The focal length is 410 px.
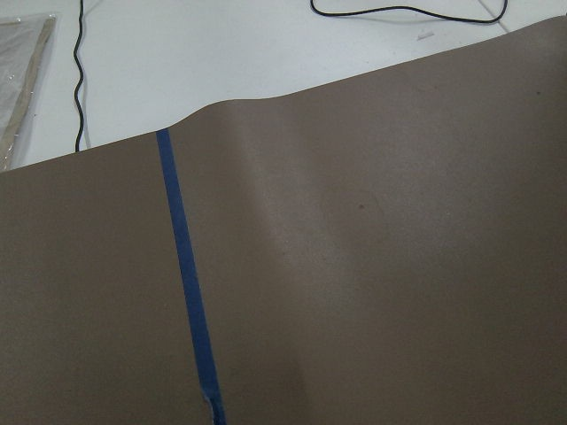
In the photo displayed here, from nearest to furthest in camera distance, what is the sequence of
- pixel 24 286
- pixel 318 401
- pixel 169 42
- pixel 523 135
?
pixel 318 401 → pixel 24 286 → pixel 523 135 → pixel 169 42

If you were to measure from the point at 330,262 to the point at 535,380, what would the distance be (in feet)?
0.414

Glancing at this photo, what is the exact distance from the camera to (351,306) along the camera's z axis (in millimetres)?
245

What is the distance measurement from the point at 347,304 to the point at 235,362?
74 mm

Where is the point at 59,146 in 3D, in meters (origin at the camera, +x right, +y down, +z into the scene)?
(-0.252, -0.077, 0.463)

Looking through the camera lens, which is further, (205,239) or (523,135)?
(523,135)

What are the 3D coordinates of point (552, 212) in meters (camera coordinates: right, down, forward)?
(0.172, -0.002, 0.264)

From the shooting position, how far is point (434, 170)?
0.287m

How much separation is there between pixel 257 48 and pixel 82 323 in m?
0.396

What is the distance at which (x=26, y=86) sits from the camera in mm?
508

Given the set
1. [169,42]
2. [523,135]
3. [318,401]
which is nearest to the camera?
[318,401]

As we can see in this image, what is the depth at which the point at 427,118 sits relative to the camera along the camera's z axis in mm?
310

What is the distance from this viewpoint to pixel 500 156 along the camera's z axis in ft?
0.945

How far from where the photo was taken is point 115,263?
27.2 centimetres

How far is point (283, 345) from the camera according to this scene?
23.7 cm

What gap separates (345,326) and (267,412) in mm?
64

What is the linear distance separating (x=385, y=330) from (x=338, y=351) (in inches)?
1.17

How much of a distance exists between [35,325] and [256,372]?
0.468ft

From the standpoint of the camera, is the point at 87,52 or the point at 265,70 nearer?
the point at 265,70

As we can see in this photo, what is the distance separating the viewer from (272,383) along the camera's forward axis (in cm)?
22.8

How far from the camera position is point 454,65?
334 millimetres

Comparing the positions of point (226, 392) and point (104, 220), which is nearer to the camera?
point (226, 392)

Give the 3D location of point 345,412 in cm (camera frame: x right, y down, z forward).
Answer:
(3.2, 10.4, 21.8)
